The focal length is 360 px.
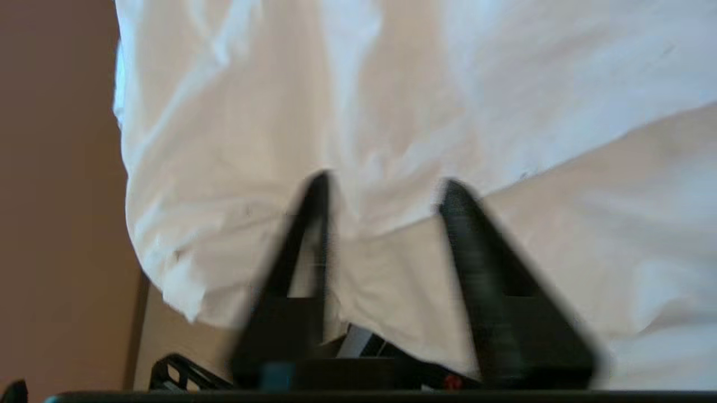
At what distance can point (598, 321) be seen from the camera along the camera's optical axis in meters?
0.229

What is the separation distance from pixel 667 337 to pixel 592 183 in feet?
0.326

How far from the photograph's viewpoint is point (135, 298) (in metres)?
1.470

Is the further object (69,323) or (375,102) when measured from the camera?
(69,323)

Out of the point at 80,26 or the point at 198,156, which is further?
the point at 80,26

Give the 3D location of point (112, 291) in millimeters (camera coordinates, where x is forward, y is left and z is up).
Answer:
(1391, 951, -341)

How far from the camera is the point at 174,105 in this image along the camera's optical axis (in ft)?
0.849

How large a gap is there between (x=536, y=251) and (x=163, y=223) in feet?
0.825

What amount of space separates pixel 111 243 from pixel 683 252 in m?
1.598

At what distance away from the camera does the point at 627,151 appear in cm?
19.9

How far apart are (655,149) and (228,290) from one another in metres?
0.276

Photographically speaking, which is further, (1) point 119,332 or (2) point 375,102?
(1) point 119,332

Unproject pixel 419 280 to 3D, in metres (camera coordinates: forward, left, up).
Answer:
(0.301, -0.049, -0.064)

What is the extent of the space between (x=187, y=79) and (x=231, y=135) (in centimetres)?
5.0

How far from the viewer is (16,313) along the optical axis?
115.3 centimetres

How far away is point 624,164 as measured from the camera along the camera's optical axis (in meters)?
0.200

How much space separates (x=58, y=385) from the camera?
1.294 metres

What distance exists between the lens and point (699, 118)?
185mm

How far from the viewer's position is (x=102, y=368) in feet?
4.643

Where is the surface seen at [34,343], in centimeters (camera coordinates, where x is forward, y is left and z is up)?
(120.8, 108.6, -46.8)

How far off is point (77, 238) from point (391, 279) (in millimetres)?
1371
